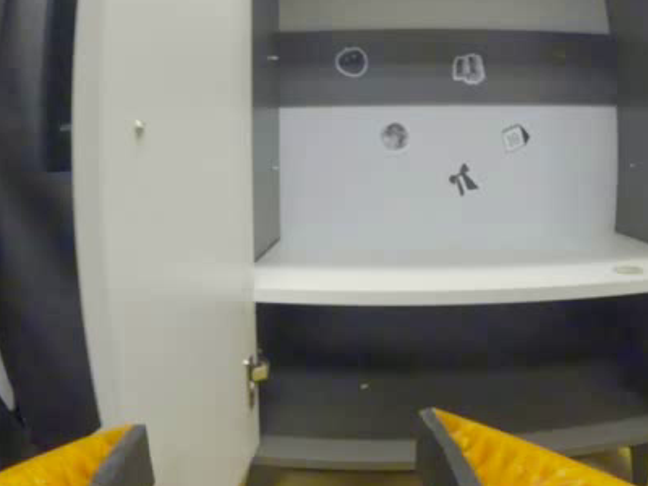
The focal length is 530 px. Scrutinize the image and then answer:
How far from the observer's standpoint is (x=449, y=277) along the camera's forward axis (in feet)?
1.685

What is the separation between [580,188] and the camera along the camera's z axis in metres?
0.714

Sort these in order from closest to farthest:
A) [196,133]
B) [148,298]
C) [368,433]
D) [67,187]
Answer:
[148,298] < [196,133] < [368,433] < [67,187]

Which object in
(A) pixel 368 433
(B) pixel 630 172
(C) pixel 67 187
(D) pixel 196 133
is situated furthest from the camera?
(C) pixel 67 187

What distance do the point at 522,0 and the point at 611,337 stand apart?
1.914ft

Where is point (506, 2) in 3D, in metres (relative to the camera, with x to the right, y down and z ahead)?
(0.283, -0.393, 0.661)

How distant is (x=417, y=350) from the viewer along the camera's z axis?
2.434 ft

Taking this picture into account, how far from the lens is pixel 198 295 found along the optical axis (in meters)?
0.335

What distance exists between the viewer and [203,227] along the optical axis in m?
0.341

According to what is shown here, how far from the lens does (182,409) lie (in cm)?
30.4

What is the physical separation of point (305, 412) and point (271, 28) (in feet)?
1.842

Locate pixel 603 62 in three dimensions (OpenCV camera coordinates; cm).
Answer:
(43.6, -29.1, 66.5)

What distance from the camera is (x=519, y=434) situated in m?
0.526

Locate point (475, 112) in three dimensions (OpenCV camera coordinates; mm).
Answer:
(222, -207, 704)

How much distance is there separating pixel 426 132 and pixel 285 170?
8.49 inches

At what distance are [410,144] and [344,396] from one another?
40.2 centimetres

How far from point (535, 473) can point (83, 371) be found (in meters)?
1.096

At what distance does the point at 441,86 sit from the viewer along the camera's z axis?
70.0 centimetres

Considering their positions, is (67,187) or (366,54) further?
(67,187)

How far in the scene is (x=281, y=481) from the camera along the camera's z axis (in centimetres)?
63.1

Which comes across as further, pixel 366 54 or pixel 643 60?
pixel 366 54

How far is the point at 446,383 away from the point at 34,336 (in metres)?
0.841
